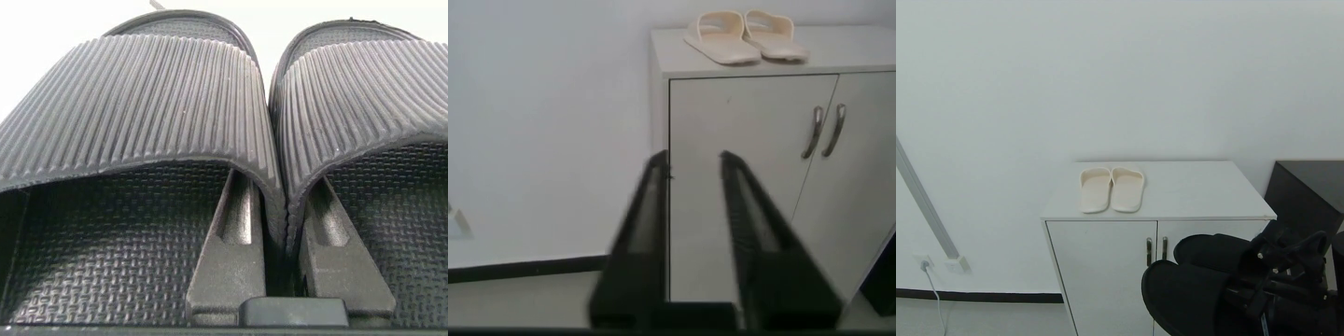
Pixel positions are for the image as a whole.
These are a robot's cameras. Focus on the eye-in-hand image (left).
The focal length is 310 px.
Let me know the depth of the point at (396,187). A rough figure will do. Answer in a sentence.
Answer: It's about 10 cm away.
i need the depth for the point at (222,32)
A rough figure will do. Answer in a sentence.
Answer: Its depth is about 14 cm.
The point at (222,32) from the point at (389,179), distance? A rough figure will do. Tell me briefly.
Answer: Around 9 cm, point to point.
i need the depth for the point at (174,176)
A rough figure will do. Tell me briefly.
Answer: Roughly 10 cm from the viewpoint.
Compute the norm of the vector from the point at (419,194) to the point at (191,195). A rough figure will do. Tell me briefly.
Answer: Roughly 8 cm.
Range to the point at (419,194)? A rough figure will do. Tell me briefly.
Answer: About 10 cm from the camera.
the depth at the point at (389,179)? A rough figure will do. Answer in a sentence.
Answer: That's 10 cm.
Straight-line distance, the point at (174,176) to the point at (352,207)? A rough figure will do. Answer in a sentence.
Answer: It's about 6 cm.
